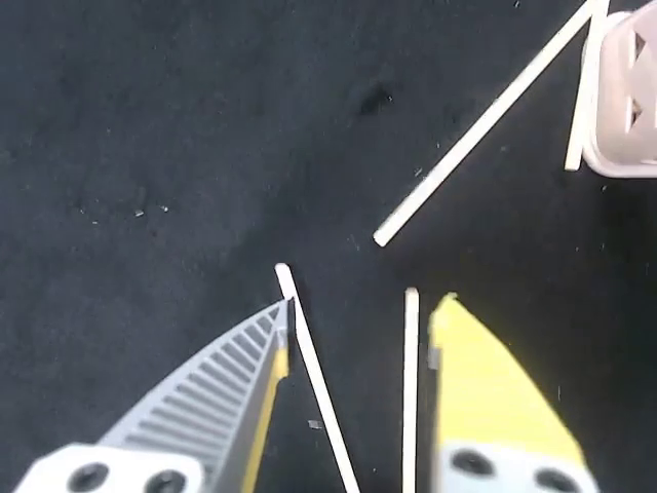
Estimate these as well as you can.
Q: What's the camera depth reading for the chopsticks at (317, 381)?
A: 22 cm
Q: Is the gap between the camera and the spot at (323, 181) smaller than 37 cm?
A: Yes
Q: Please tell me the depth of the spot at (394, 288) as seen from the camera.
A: 21 cm
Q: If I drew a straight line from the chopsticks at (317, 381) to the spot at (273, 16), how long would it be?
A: 16 cm
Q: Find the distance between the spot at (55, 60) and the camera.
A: 20 cm
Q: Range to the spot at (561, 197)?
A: 21 cm
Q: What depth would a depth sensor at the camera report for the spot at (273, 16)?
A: 20 cm
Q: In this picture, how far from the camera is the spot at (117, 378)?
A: 21 cm
